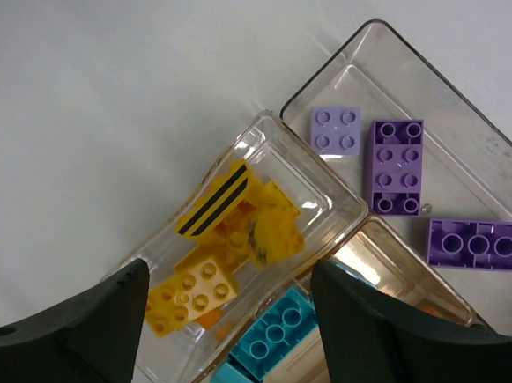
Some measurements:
Toward which side of the frame must the yellow lego seen at <197, 290> be moved to get to the purple brick seen at <463, 244>? Say left or right. Answer: right
Advancing 19 millimetres: do the gripper fingertips stop short of the yellow lego seen at <197, 290>? (yes/no) Answer: yes
